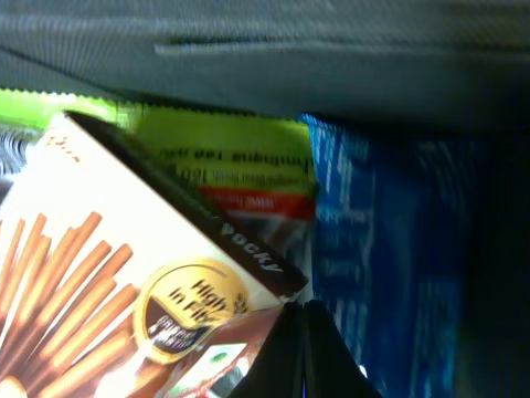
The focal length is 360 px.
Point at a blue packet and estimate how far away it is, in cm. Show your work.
Position in the image: (395, 182)
Edge pixels: (314, 251), (460, 271)
Span in pixels = √((460 − 314)² + (271 − 251)²) = 147 px
Actual span ≈ 4.1 cm
Distance from the camera = focal length × actual span ÷ span in pixels = 360 × 4.1 ÷ 147 = 10.0 cm
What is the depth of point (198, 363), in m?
0.081
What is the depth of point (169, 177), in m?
0.099
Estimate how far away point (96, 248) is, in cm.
8.2
